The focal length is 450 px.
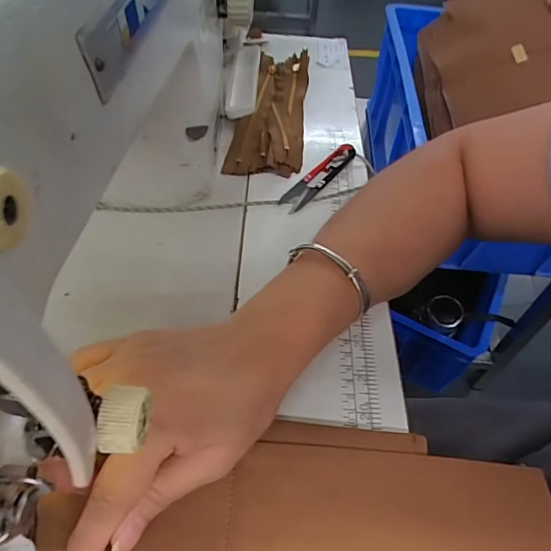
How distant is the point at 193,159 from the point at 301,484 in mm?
244

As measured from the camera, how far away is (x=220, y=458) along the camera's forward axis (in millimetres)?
218

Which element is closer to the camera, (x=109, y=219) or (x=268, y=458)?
(x=268, y=458)

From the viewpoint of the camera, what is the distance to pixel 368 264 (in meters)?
0.285

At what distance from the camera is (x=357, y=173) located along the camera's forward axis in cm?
42.9

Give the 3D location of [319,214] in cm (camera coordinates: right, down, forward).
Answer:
(3.7, -5.3, 38.7)

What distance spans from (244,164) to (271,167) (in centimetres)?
2.7

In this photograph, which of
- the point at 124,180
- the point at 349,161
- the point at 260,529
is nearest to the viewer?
the point at 260,529

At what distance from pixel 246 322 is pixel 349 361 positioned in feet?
0.283

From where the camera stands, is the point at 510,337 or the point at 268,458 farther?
the point at 510,337

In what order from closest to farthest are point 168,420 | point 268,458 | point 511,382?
point 168,420 < point 268,458 < point 511,382

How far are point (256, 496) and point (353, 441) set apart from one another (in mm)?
64

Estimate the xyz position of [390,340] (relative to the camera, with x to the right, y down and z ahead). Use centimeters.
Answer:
(8.0, 4.5, 31.5)

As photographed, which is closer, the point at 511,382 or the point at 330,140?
the point at 330,140

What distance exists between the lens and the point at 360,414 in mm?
278

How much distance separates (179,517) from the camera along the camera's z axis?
231 mm

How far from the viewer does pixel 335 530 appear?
0.752 feet

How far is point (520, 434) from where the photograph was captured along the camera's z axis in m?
0.435

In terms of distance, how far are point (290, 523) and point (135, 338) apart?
0.125 metres

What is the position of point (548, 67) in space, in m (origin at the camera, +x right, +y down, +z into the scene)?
(0.405, -0.309, 0.668)

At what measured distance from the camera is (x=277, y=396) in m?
0.243

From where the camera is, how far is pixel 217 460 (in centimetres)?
21.8

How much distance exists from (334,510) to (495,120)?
11.18 inches
